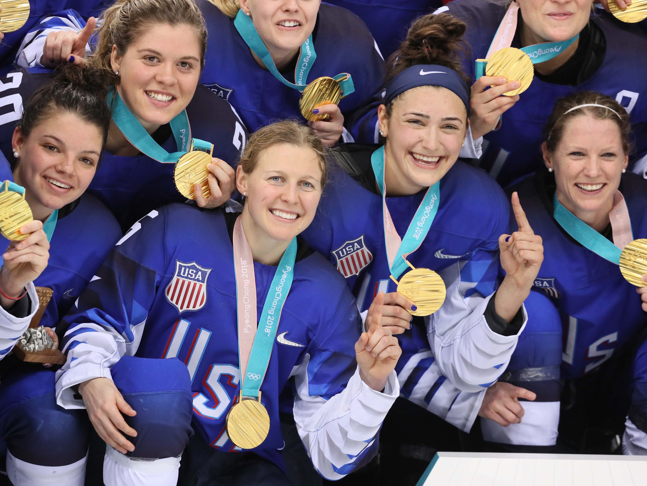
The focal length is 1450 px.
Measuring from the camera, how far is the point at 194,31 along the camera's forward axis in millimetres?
5297

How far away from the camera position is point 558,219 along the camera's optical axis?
19.6 feet

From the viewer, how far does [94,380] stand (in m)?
4.33

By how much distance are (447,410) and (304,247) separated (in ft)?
3.30

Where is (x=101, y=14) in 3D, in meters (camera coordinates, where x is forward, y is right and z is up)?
(5.91, -0.91, 0.93)

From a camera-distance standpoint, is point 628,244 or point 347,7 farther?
point 347,7

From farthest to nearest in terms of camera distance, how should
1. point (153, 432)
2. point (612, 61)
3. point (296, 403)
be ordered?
point (612, 61) → point (296, 403) → point (153, 432)

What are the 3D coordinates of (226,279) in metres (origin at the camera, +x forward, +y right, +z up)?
(5.05, -0.34, -0.13)

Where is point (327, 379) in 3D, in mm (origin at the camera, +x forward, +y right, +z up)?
(5082, 14, -481)

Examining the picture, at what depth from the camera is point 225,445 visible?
5.14 metres

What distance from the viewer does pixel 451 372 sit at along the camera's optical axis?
5645mm

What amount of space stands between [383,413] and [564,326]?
161 cm

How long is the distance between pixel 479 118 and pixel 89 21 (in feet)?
5.16

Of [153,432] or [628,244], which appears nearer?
[153,432]

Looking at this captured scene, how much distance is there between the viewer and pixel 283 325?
508cm

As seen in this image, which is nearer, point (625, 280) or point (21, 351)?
point (21, 351)

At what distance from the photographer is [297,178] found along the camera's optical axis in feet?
16.7

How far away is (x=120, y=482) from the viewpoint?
170 inches

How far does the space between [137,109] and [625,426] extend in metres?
2.41

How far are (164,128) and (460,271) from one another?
1.31m

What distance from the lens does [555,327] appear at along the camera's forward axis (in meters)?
5.77

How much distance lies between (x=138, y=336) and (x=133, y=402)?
597mm

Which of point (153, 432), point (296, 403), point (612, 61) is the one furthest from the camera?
point (612, 61)
